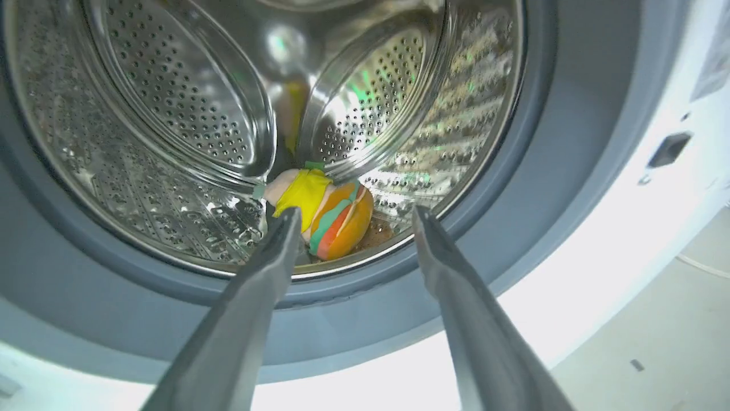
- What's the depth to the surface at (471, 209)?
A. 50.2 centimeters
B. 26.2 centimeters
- B. 26.2 centimeters
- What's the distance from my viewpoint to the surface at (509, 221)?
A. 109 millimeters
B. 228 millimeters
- B. 228 millimeters
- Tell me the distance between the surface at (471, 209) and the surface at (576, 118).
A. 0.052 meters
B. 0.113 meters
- B. 0.113 meters
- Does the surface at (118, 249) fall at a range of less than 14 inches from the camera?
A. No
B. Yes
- B. Yes
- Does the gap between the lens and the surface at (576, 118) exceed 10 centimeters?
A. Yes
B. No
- A. Yes
